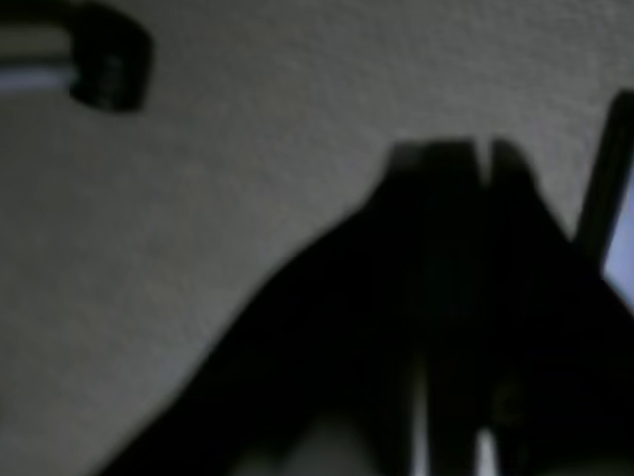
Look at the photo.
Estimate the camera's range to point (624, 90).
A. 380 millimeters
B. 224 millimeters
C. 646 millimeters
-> C
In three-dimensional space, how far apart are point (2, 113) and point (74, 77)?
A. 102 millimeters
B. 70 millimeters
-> A
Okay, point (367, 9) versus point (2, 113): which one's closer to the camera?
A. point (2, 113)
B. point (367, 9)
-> B
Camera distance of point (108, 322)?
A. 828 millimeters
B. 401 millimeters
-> A
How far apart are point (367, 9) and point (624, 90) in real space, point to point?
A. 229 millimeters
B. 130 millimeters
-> A
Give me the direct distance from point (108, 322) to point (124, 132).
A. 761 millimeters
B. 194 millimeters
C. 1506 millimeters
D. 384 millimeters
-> B
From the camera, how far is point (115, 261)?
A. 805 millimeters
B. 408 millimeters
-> A
